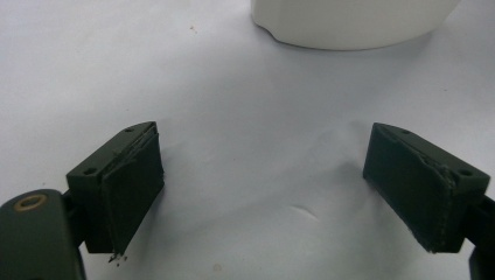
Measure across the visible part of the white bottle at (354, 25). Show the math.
Real span ≈ 9.4 cm
Edges: (259, 25), (438, 25)
Apparent span = 438 - 259 = 179 px
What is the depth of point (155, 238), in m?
0.093
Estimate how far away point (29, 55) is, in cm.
12.5
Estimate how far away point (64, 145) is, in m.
0.107
